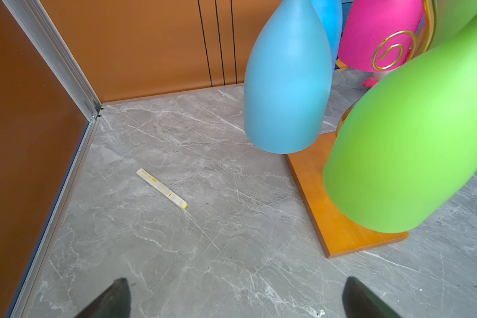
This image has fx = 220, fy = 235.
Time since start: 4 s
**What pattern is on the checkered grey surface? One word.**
Marbled

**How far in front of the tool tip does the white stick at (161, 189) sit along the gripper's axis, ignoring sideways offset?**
Around 28.5 cm to go.

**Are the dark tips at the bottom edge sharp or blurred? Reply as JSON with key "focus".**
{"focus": "blurred"}

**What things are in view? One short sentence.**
There are blue, green and pink bottle-shaped objects, an orange-brown board, a thin pale stick, brown panels and dark gripper tips on or around a grey surface.

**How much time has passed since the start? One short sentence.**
4 s have passed since the start.

